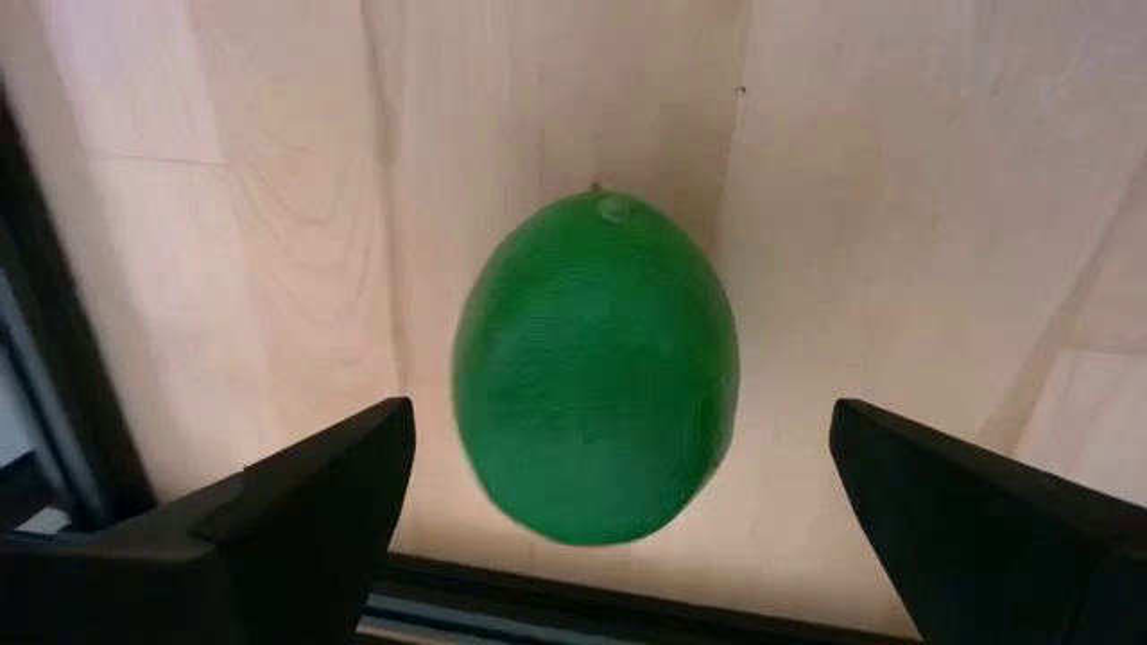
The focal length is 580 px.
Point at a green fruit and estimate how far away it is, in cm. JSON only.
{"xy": [595, 343], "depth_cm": 10.9}
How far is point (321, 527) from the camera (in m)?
0.072
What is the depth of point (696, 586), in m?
0.204
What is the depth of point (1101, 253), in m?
0.136
